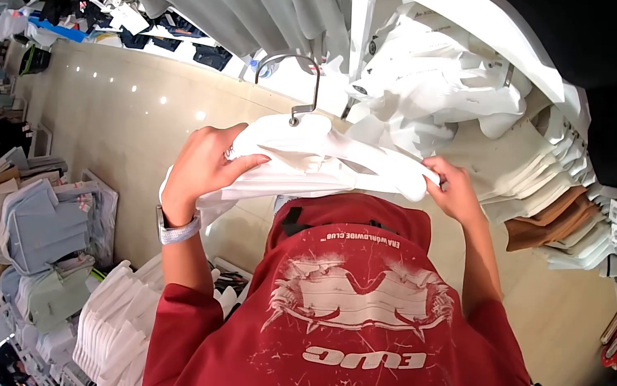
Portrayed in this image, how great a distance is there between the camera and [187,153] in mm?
259

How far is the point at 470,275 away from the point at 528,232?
533 mm

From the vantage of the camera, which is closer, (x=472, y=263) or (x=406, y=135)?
(x=472, y=263)

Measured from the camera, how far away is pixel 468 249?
0.36 m

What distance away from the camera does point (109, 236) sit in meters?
1.66

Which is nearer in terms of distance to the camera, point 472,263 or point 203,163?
point 203,163

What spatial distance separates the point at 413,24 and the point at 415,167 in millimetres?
402

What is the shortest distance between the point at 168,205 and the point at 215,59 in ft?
4.19

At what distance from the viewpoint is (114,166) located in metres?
1.61

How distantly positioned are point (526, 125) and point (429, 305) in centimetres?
59.8

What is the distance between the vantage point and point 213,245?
1.53m

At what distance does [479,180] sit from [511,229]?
0.913ft

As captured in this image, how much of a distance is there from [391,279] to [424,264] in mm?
87

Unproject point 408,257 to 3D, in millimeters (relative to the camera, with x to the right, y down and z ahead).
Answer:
(142, 92, 332)

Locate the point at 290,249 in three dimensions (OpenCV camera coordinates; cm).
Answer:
(-2.6, 8.0, 35.0)

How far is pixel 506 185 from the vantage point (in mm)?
488

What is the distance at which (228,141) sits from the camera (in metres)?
0.28

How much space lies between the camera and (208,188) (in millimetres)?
279

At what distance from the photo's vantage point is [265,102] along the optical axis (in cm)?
141.0

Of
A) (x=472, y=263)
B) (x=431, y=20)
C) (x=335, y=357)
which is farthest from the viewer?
(x=431, y=20)

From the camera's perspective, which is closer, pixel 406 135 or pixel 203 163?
pixel 203 163

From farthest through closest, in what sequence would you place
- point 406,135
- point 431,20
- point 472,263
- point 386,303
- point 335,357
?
point 406,135, point 431,20, point 472,263, point 386,303, point 335,357

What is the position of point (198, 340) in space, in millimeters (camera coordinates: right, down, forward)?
(-125, 161, 226)
